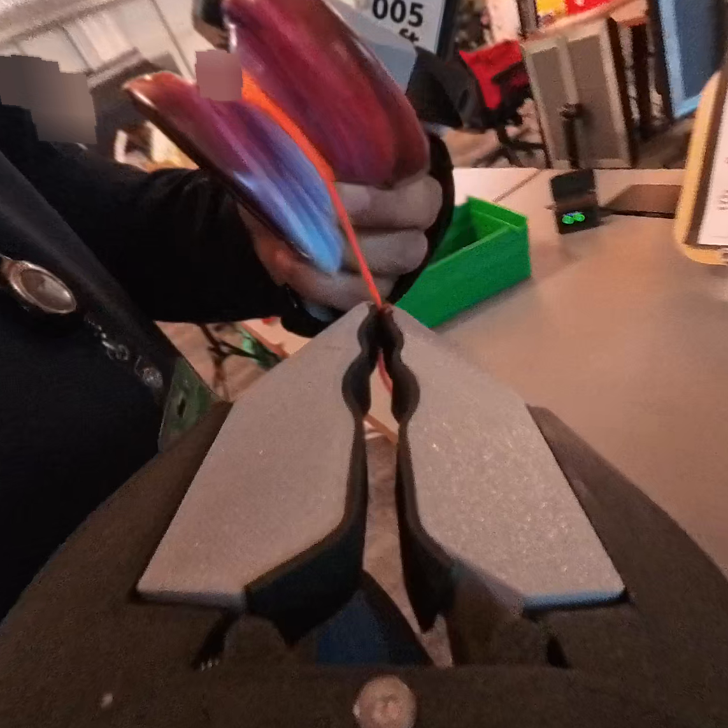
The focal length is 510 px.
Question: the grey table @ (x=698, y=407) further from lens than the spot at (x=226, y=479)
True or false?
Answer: True.

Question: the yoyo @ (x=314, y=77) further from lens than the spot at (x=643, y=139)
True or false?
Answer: False.

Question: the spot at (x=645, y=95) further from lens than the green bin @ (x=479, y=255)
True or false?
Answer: True.

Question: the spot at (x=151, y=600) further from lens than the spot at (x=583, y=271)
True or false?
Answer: False.

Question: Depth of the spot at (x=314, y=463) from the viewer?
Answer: ~3.3 in.

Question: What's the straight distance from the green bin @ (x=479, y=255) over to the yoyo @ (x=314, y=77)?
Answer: ~28.9 in.

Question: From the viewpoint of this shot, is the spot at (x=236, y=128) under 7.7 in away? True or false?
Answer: True.

